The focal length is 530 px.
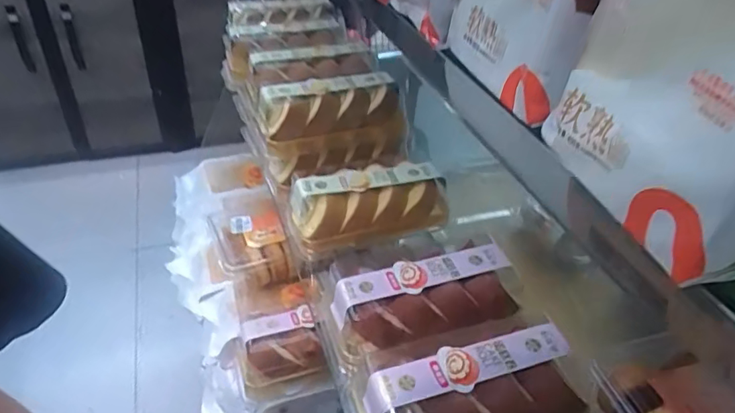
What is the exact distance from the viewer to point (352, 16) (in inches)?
32.14

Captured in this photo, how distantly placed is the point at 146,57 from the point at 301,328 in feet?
5.979

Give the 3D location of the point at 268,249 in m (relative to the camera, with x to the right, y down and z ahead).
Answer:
(-0.139, 0.060, 0.740)

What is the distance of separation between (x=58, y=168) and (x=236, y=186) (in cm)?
151.6

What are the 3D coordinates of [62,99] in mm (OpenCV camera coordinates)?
(-1189, -417, 2055)

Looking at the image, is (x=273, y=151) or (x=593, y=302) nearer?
(x=273, y=151)

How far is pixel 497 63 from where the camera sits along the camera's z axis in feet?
1.097

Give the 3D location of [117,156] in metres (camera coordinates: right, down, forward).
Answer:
(-1.030, -0.206, 2.173)

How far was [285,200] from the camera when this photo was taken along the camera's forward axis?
28.47 inches

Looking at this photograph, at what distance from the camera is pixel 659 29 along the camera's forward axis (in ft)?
0.708

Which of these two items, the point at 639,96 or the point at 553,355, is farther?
the point at 553,355

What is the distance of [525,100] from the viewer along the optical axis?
0.312m

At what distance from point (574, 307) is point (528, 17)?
1021mm

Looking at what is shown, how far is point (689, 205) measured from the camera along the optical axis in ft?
0.668

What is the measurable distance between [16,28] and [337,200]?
1.898m

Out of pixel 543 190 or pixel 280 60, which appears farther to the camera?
pixel 280 60

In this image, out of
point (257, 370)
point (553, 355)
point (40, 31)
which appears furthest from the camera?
point (40, 31)

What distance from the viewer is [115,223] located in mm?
2049

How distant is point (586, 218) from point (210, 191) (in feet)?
2.508

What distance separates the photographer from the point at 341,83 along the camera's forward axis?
0.730m

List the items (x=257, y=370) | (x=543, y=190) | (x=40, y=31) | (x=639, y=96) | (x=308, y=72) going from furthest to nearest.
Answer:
(x=40, y=31) → (x=308, y=72) → (x=257, y=370) → (x=543, y=190) → (x=639, y=96)

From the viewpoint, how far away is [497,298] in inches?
21.80

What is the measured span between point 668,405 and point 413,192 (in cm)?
35.8
